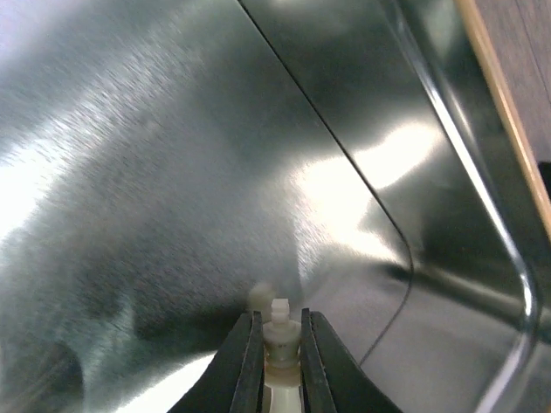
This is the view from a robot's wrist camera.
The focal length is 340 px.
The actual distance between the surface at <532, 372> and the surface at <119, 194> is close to 11 centimetres.
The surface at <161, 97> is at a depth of 8 centimetres.
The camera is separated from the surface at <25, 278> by 7 centimetres.
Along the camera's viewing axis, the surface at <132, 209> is 8 centimetres out.
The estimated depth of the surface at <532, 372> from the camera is 8 centimetres.
